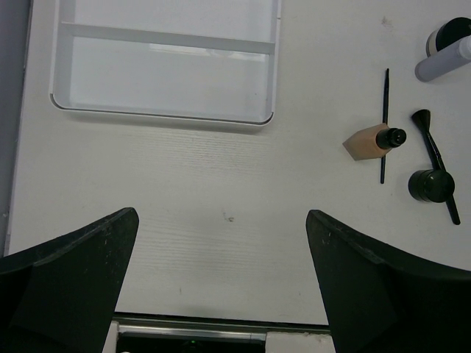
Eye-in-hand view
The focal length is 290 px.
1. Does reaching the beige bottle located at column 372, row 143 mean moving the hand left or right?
right
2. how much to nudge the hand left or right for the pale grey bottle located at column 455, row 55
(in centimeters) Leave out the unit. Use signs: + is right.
27.3
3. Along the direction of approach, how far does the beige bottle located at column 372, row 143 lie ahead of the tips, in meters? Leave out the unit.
0.167
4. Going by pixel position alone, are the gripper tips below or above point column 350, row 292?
Above.
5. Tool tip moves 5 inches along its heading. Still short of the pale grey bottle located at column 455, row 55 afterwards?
Yep.
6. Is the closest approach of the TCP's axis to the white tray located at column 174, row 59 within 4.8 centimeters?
Nope.
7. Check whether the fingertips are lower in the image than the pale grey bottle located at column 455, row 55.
Yep.
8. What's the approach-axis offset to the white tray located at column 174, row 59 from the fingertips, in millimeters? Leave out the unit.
282
